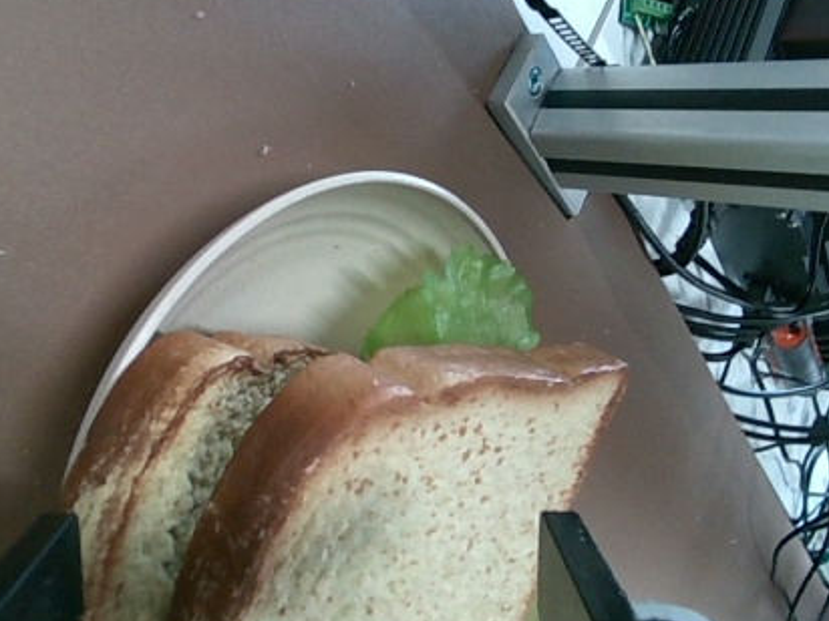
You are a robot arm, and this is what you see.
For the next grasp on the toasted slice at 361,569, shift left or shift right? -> right
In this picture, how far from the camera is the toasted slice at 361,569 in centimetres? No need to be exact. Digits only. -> 18
